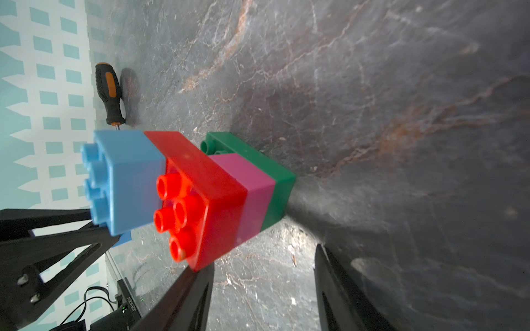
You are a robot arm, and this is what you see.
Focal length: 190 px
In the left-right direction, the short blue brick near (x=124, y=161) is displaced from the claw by 56 millimeters to the left.
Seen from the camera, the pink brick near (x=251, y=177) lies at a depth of 87 millimeters.
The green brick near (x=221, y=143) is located 71 millimeters from the end effector's fingertips.
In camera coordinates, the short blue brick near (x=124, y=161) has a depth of 69 millimeters.
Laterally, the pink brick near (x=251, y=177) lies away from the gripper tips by 10 millimeters to the left.
